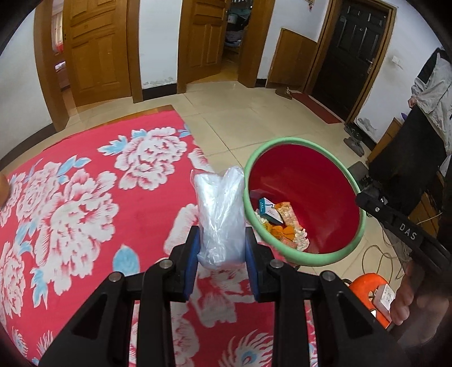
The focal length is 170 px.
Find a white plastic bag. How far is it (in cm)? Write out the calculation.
Position in the image: (220, 200)
Edge pixels: (199, 220), (244, 216)
Size in the image = √((244 − 199)² + (220 − 216)²) = 45 px
Physical size ≈ 2.9 cm
Distance = focal length × physical size ÷ size in the image = 170 × 2.9 ÷ 45 = 11.0 cm
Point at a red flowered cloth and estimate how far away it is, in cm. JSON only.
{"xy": [106, 200], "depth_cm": 18.4}
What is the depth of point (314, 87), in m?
2.11
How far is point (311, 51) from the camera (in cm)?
162.4
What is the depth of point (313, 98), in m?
2.14
